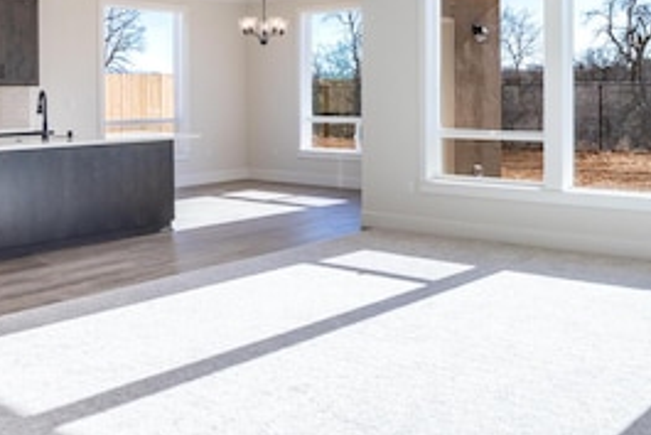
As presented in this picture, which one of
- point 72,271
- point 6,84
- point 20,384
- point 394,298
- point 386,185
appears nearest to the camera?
point 20,384

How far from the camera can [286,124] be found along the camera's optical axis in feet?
35.5

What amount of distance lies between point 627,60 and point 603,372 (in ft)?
10.9

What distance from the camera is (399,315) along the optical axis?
4.58 meters

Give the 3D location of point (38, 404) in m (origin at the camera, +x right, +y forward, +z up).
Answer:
(-1.11, 3.58, -0.71)

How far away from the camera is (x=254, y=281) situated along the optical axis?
5494mm

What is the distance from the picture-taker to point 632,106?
5.98 metres

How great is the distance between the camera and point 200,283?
5499mm

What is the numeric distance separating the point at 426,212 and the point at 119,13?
16.9 feet

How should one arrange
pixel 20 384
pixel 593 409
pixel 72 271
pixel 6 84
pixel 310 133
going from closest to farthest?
pixel 593 409 → pixel 20 384 → pixel 72 271 → pixel 6 84 → pixel 310 133

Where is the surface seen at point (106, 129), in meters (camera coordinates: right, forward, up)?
(-2.55, 10.09, 1.10)

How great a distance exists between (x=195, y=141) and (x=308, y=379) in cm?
753

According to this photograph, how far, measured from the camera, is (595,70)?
242 inches

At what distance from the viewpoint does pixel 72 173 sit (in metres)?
6.93

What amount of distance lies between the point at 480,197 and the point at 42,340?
11.8ft

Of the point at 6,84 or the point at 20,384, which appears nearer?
the point at 20,384

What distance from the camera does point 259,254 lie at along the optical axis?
638 cm

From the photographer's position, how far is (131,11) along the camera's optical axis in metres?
10.2

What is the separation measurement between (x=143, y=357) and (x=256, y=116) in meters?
7.46

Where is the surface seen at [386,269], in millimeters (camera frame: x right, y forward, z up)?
(445, 5723, -346)

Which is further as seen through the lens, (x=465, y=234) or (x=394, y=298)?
(x=465, y=234)

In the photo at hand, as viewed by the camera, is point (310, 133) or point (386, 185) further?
point (310, 133)

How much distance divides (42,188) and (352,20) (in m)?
4.64
